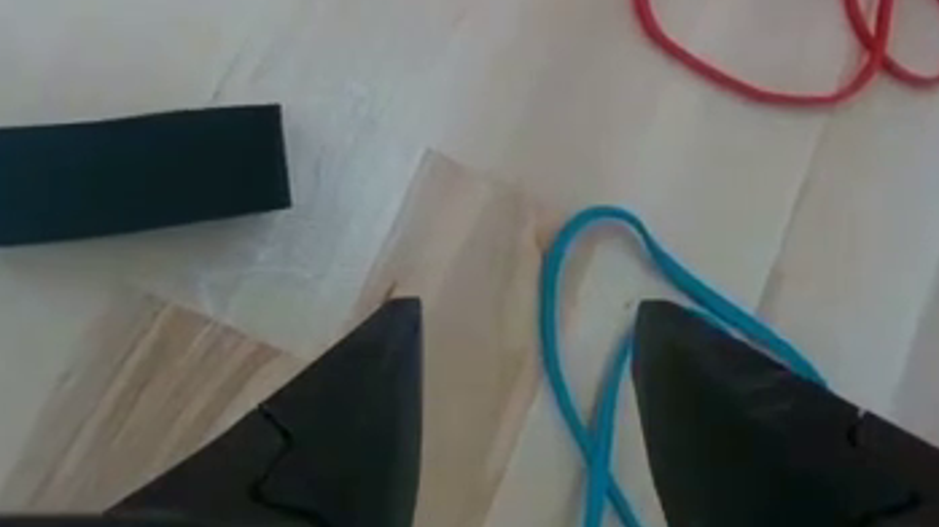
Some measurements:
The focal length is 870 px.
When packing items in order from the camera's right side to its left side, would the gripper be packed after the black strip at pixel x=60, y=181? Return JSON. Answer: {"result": "no"}
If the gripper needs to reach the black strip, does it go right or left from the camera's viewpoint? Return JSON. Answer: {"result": "left"}
